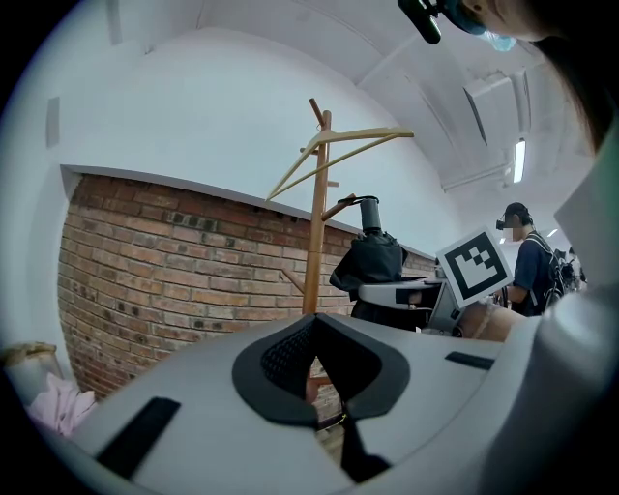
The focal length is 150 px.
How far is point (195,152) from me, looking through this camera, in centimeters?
39.4 centimeters
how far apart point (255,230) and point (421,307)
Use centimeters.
63.4 centimeters
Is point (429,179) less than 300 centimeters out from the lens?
yes
